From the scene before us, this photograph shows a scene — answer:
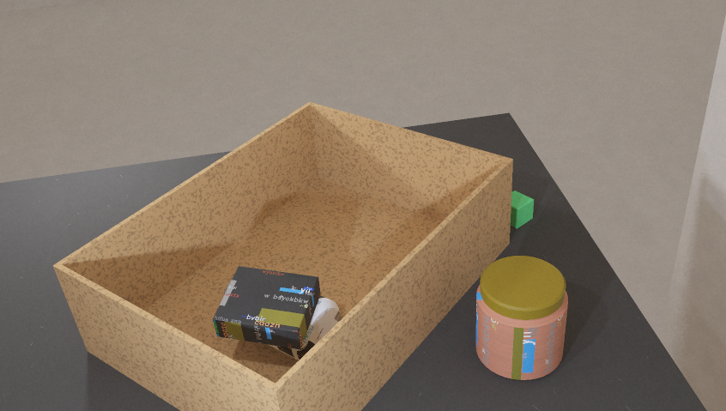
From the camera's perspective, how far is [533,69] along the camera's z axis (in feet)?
9.42

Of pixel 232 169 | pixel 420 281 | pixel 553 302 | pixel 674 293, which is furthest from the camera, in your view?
pixel 674 293

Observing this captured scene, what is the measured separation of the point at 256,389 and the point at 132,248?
0.28 meters

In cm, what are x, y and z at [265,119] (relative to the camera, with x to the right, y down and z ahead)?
(-35.2, -31.0, 270.5)

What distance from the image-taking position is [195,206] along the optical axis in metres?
0.87

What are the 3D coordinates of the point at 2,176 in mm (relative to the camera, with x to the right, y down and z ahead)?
(-1214, -98, 2516)

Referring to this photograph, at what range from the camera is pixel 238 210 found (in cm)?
93.8

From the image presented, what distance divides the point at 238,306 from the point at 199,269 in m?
0.22

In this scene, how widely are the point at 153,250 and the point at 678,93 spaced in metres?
2.28

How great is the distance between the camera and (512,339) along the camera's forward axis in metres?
0.70

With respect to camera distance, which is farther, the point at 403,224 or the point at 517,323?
the point at 403,224

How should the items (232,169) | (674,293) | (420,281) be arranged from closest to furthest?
(420,281)
(232,169)
(674,293)

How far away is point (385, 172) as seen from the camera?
0.97 metres

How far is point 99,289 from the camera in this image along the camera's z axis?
0.71m

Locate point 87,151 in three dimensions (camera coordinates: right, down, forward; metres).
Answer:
(-0.961, -0.189, 2.612)

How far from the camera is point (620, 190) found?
7.107 feet

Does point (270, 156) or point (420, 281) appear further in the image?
point (270, 156)

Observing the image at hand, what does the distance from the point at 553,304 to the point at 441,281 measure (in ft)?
0.44

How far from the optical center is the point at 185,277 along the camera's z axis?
0.90 metres

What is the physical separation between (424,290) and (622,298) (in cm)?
23.0

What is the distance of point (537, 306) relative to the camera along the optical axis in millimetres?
678

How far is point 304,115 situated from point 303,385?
45.8 centimetres
